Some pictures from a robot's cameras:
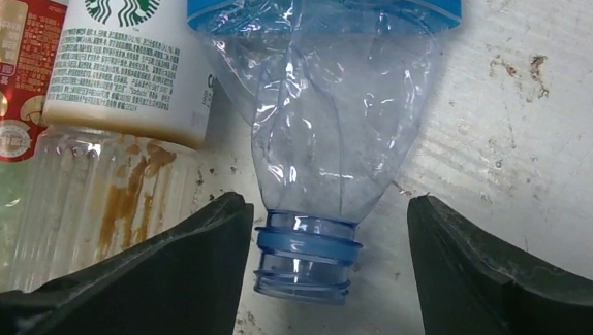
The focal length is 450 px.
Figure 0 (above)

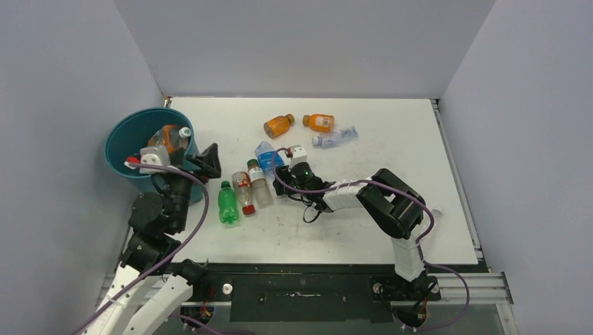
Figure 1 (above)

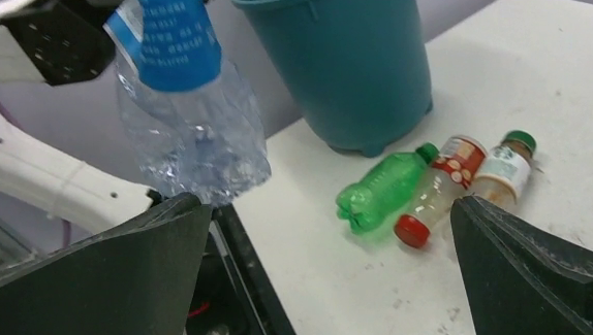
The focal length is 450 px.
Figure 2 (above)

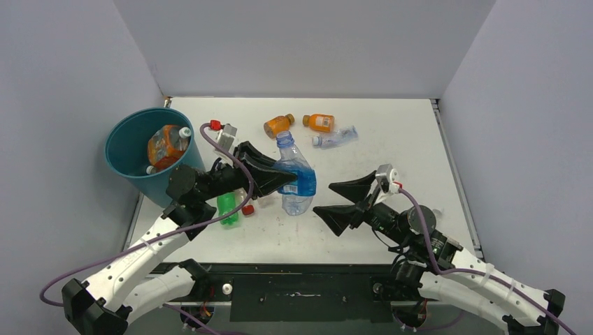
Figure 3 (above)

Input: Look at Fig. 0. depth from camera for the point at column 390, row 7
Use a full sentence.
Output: From the lens, the point at column 390, row 7 is about 0.131 m away.
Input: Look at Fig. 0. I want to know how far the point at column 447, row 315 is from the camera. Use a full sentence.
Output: As far as I can tell, the point at column 447, row 315 is 0.100 m from the camera.
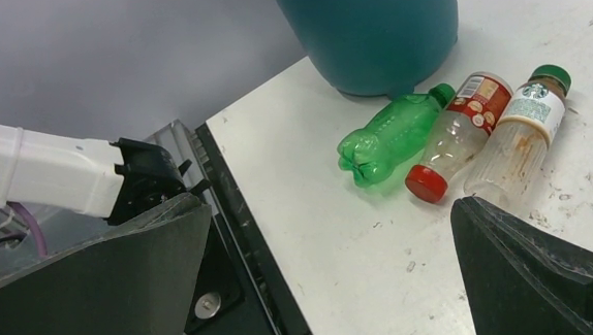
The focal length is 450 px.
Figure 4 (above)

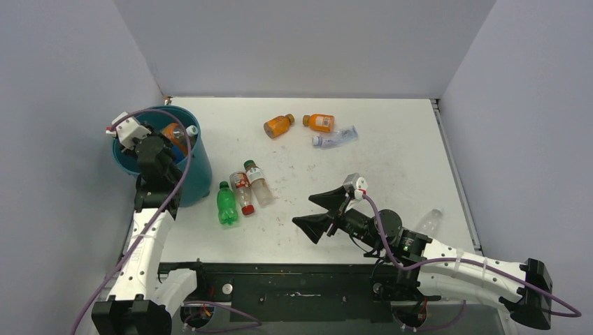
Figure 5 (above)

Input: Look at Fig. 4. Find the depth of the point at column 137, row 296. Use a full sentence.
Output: The depth at the point at column 137, row 296 is 0.102 m.
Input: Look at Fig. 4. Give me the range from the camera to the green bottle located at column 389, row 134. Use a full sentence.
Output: The green bottle located at column 389, row 134 has a depth from the camera of 0.459 m.
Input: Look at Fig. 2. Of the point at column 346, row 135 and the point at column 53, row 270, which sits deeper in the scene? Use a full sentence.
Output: Depth comparison of the point at column 346, row 135 and the point at column 53, row 270: the farther is the point at column 346, row 135.
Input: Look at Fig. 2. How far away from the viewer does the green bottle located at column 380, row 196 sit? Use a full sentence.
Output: The distance from the camera to the green bottle located at column 380, row 196 is 0.530 m.
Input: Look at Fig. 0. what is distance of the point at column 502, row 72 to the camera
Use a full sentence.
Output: The depth at the point at column 502, row 72 is 0.144 m.
